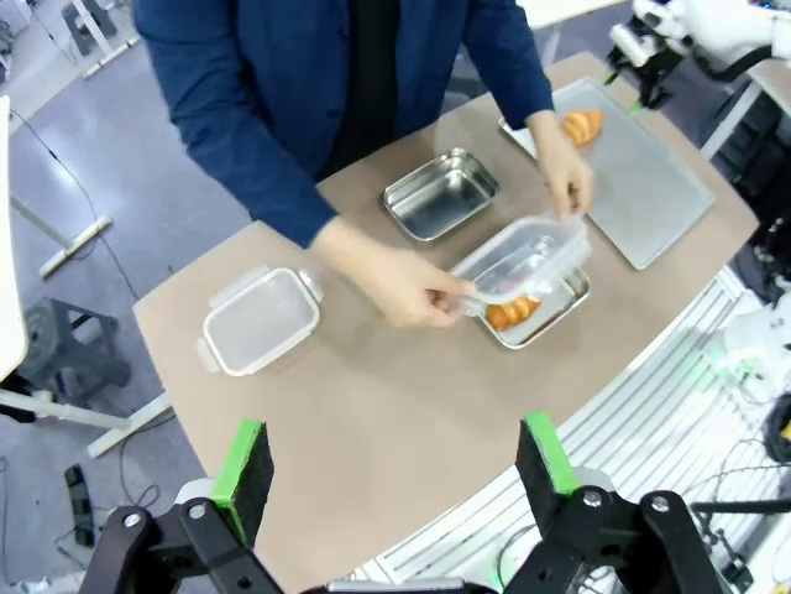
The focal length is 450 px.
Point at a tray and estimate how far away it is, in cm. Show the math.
Location: (443, 192)
Endpoints: (398, 222), (482, 166)
Span in pixels = sqrt((482 - 398)^2 + (222 - 166)^2) = 101 px
Real span: about 18.3 cm
Depth = focal length * real span / span in pixels = 450 * 18.3 / 101 = 81.5 cm
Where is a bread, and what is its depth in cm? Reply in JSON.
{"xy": [581, 124], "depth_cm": 79.6}
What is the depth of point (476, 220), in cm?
77.9
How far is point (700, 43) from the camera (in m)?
0.518
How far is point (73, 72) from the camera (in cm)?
237.3
